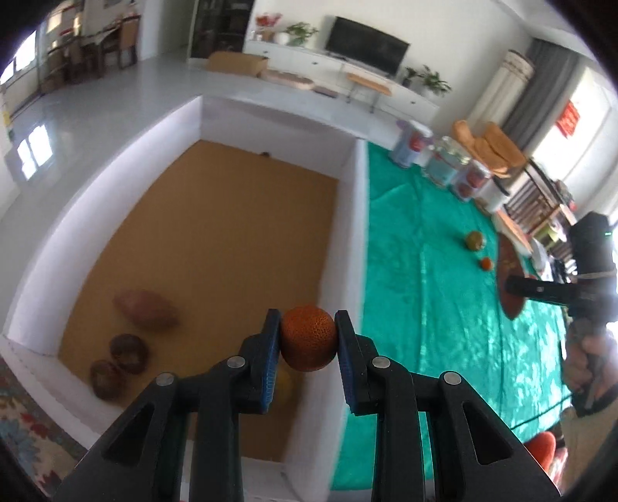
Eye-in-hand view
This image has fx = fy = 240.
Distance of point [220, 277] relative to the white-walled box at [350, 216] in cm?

16.4 centimetres

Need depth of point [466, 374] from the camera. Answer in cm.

28.3 centimetres

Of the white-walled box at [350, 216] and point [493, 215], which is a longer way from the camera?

point [493, 215]

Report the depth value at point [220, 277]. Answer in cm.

26.8 centimetres

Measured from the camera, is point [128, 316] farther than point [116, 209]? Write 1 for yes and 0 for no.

0

